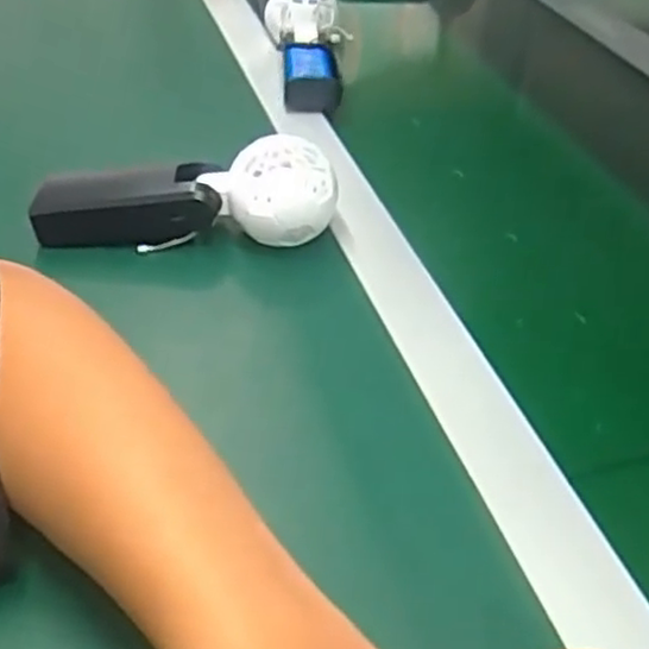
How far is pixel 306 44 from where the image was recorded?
63.9 centimetres

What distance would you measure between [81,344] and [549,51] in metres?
0.69

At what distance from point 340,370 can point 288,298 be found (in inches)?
2.35

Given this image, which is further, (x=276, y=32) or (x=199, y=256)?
(x=276, y=32)

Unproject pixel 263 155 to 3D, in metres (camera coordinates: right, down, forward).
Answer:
(-0.034, -0.093, 0.446)

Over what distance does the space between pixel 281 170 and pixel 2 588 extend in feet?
0.83

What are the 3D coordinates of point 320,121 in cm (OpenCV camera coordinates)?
(-0.3, -14.8, 58.8)

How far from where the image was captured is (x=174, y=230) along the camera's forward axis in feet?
1.54

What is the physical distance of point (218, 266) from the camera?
476mm

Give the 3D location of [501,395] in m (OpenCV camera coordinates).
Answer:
(0.084, 0.033, 0.389)

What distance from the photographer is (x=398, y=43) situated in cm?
93.9

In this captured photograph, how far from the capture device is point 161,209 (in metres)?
0.46

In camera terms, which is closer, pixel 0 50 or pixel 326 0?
pixel 326 0

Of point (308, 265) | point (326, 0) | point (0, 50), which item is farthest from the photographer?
point (0, 50)

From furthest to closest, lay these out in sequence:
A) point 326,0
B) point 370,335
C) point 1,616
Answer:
point 326,0 → point 370,335 → point 1,616

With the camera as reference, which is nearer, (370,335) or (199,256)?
(370,335)

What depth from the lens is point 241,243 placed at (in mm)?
485

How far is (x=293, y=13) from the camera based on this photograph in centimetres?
65.5

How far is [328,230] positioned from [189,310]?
0.10 m

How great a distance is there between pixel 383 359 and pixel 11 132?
3.302ft

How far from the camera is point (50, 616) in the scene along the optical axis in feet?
1.03

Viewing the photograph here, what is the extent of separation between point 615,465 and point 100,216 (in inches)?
11.78

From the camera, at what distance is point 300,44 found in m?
0.64
